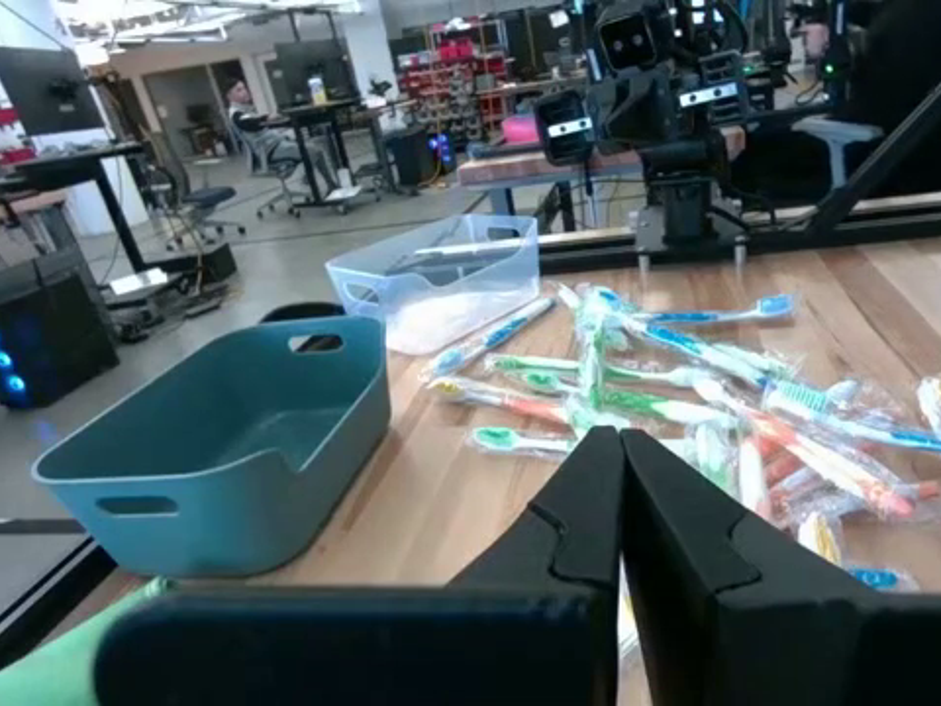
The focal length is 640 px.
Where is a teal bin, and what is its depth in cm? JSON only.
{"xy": [202, 477], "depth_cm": 30.8}
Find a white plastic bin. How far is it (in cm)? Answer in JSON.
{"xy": [416, 295], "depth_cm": 60.0}
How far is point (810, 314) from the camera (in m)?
0.56
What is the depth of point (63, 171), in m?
3.51
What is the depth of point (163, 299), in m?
4.04
